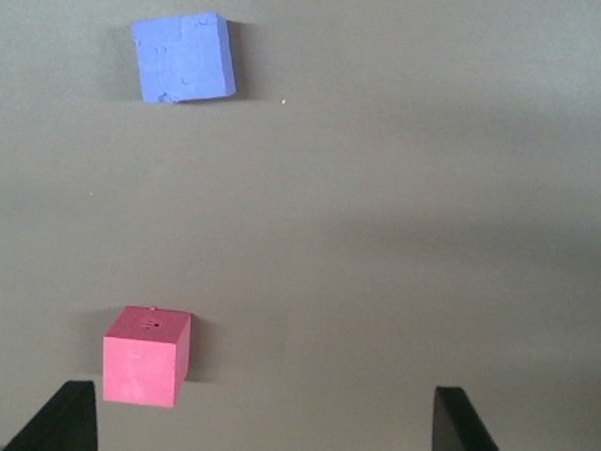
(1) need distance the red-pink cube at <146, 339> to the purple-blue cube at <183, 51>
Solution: approximately 0.231m
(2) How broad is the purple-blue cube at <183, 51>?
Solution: approximately 0.065m
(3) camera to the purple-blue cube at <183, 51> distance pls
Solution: approximately 0.410m
